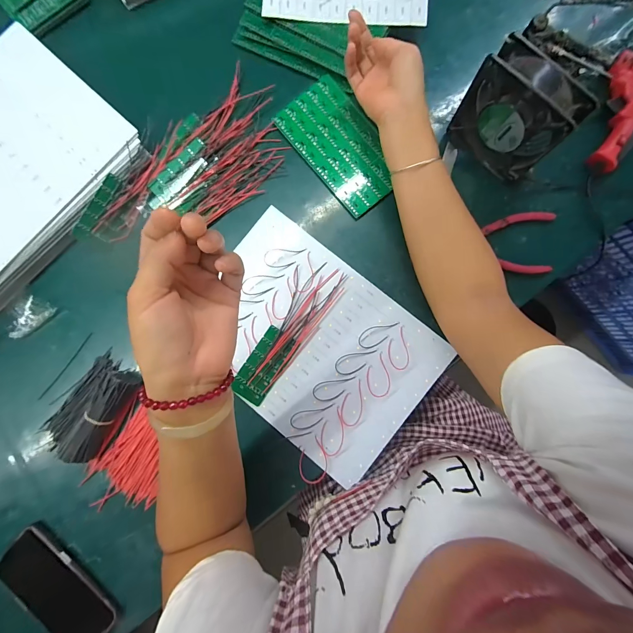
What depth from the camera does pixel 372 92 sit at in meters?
0.372

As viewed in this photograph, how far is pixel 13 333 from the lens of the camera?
1.369 ft

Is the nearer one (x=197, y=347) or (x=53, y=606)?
(x=197, y=347)

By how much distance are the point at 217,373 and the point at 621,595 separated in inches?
9.99

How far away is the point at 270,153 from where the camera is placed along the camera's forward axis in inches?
17.31

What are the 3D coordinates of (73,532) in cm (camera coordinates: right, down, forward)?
(-31.8, 28.2, 40.4)

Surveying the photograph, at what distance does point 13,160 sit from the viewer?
0.411 metres

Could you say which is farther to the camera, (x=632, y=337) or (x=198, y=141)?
(x=632, y=337)

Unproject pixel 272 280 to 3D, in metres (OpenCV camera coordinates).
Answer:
(-0.061, -0.050, 0.428)

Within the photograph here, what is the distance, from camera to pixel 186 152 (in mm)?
440

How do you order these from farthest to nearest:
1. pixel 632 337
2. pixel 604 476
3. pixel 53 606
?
pixel 632 337 → pixel 53 606 → pixel 604 476

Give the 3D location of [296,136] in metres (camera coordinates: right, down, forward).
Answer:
(-0.029, -0.257, 0.440)

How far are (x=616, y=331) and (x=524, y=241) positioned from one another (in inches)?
34.78

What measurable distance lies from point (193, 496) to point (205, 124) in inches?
18.43

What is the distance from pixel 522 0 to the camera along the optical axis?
45.8 centimetres

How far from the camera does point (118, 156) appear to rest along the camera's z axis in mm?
410

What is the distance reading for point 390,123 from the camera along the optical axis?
358 mm

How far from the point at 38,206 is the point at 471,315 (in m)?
0.561

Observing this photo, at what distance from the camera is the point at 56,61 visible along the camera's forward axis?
414 mm

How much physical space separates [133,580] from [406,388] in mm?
427

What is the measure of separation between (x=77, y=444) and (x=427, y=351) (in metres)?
0.457

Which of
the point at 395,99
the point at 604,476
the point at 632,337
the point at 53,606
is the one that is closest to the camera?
the point at 604,476

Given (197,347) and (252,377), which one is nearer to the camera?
(197,347)
